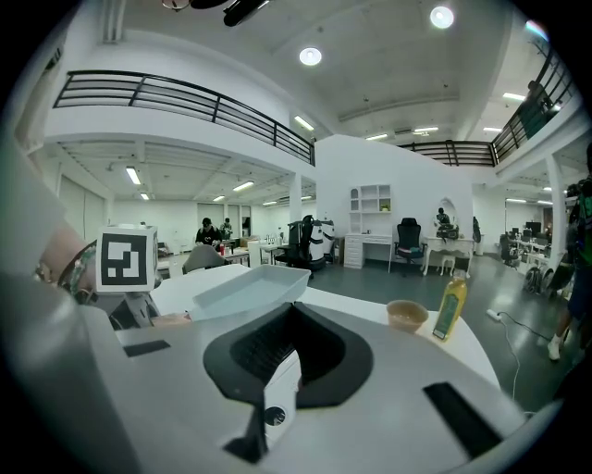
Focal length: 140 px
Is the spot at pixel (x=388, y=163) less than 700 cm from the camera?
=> Yes.
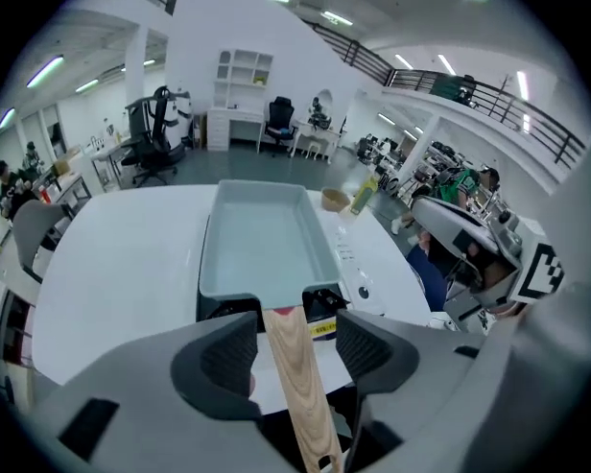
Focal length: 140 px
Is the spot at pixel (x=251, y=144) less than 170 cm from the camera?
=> No.
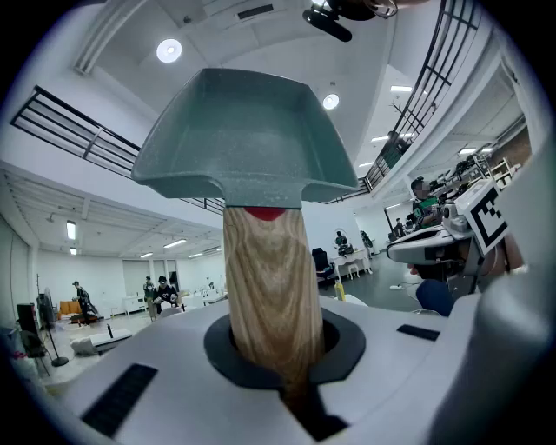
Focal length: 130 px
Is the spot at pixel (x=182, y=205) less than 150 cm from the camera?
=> No.
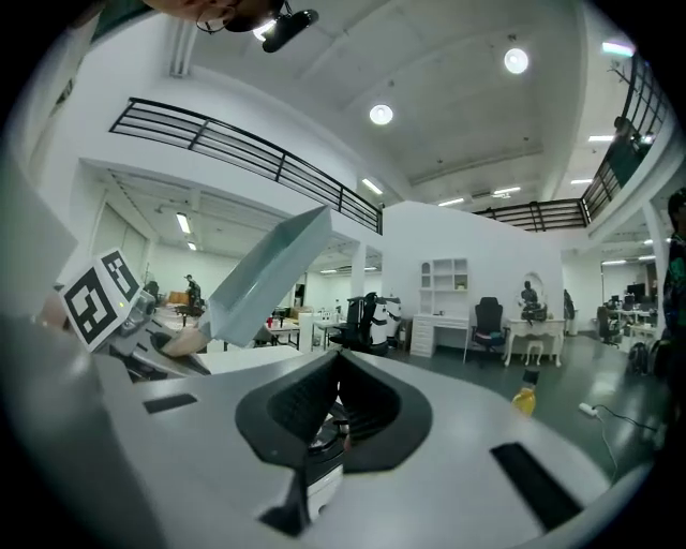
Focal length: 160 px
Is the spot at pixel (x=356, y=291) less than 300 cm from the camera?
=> No.
